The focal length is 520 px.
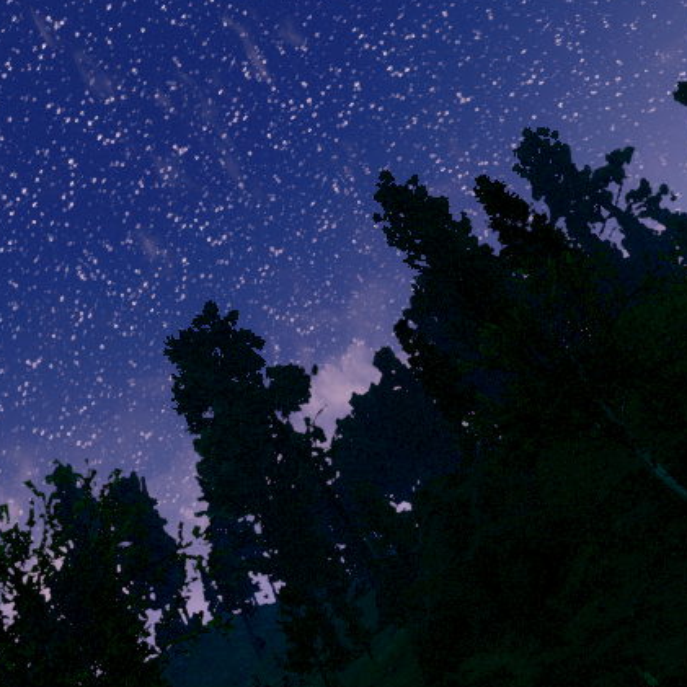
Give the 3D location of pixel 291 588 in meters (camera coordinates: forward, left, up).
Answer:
(47.49, 4.96, -23.26)

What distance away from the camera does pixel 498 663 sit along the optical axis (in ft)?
74.6

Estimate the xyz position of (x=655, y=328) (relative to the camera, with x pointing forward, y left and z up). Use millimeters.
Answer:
(31580, -18733, 727)

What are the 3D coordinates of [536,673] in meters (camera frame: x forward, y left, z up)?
(17.11, -6.63, -11.42)

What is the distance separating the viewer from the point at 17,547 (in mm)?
20871

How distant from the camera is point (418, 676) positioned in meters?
33.6

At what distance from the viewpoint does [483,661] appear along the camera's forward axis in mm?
25246

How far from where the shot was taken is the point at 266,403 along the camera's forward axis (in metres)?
78.2

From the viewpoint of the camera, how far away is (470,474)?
47590 millimetres

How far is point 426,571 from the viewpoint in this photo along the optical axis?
4148 cm

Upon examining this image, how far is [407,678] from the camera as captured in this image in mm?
35618

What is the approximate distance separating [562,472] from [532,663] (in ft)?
58.4

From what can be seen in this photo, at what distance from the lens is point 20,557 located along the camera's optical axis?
1967cm
